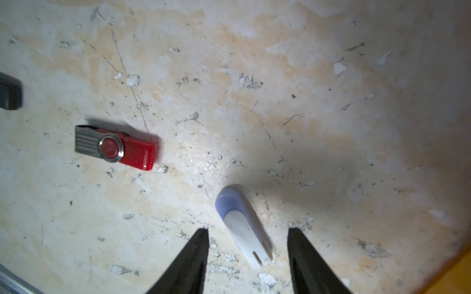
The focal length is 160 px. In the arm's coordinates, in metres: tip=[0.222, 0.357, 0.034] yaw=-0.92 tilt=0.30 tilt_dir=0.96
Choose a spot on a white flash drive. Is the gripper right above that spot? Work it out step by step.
White flash drive: at (242, 223)
Going straight down, the gripper lands at: (245, 219)
Gap right in the image: about -0.002 m
Gap up in the image: about -0.002 m
Image right, in the arm's axes = (cos(yaw), sin(yaw)) = (cos(-0.92), sin(-0.92)) = (0.606, -0.796)
Image up, in the arm's axes = (-sin(yaw), cos(yaw)) = (0.796, 0.606)
Move = gap right * image right + gap up * image up = -0.002 * (0.606, -0.796) + (-0.002) * (0.796, 0.606) = (-0.003, 0.000) m
Target = tip + move = (0.222, 0.357) + (-0.003, 0.000) = (0.219, 0.357) m
Length of the move = sqrt((-0.003)^2 + 0.000^2) = 0.003 m
Lined up (within 0.02 m)? 0.003 < 0.02, so yes
